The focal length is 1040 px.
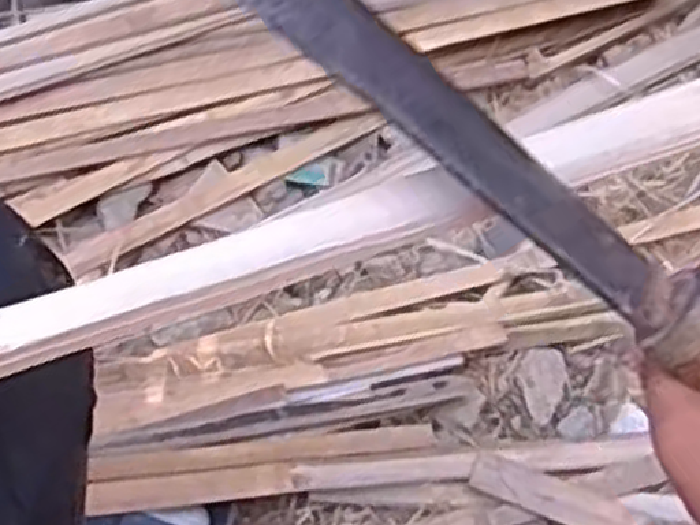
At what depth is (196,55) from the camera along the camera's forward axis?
92.3cm

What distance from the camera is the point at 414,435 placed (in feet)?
2.63

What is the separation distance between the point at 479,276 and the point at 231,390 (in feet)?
0.74

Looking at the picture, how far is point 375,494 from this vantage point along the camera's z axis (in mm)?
780

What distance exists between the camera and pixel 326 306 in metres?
0.86

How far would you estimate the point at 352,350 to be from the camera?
2.737 ft

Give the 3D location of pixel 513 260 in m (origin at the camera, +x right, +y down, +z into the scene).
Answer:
(0.138, -0.002, 0.869)

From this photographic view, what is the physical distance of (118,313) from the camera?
1.147 ft

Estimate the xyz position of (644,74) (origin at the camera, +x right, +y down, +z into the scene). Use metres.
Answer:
(0.278, -0.177, 0.967)

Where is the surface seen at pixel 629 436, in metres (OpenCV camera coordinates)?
(0.217, 0.135, 0.796)

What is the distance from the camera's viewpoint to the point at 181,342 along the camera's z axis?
0.83 meters

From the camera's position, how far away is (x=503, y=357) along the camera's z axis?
84.4 centimetres

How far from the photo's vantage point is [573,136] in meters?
0.34
